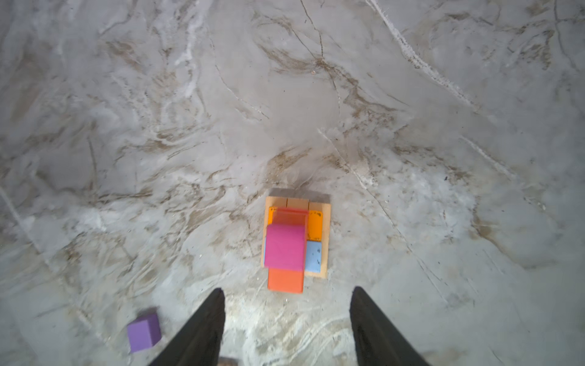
[request] Checking: how far is point (253, 34) from the magenta block at (285, 247) (cm)?
[reply] ~25.8 centimeters
[request] Which sits in front relative to the camera, point (502, 282) or the magenta block at (285, 247)?
[reply] the magenta block at (285, 247)
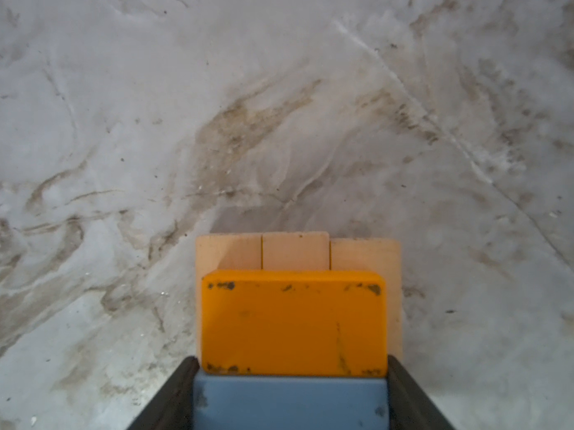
[request] Checking: how far is point (135, 205) from the amber block at (293, 321) (cm)?
[reply] ~8.2 centimeters
[request] Which sits in front relative to the camera, point (135, 205) or the amber block at (293, 321)?
[reply] the amber block at (293, 321)
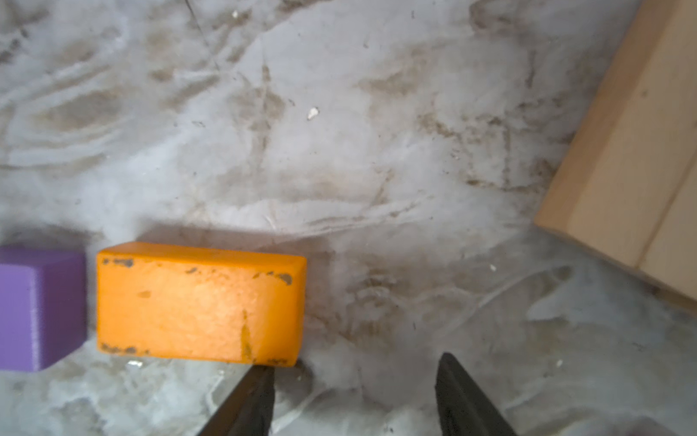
[request] Checking: how far is point (694, 174) from the orange block at (199, 304) (cm)?
[reply] ~14.3 centimeters
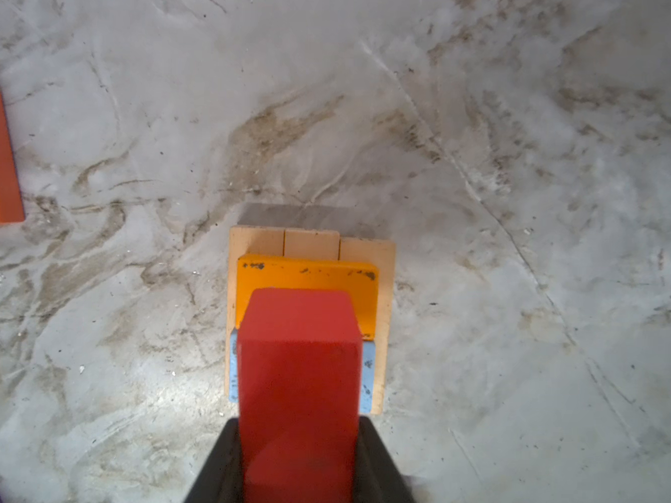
[request] Checking: how far is the red arch block at (299, 361) from point (3, 491) (cm)?
[reply] ~22.3 centimeters
